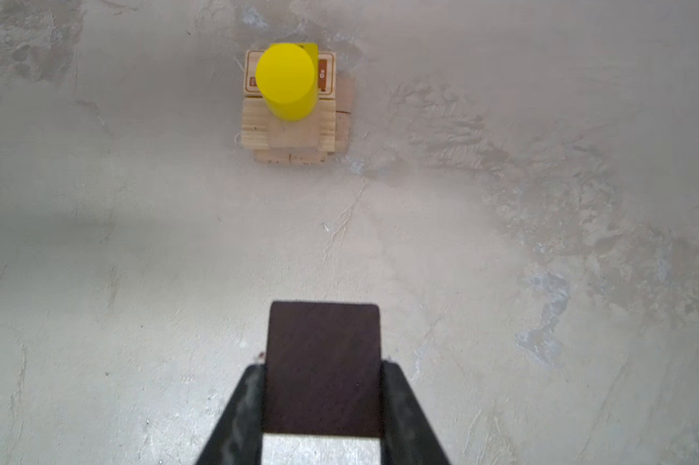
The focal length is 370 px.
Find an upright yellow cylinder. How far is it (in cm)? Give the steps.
Location: (286, 82)
Opposite edges: (256, 82), (317, 81)
Span in the image = √((317 − 256)² + (82 − 81)²) = 61 px
True span ≈ 3.0 cm
Depth = focal length × true span / span in the image = 370 × 3.0 / 61 = 18.2 cm
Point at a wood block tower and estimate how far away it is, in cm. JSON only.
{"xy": [290, 134], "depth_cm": 21.1}
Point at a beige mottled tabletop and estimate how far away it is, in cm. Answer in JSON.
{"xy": [33, 258], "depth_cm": 27.1}
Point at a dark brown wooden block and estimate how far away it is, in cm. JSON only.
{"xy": [323, 346], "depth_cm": 9.4}
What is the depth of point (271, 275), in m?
0.262
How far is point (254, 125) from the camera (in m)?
0.232
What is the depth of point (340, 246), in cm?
26.2
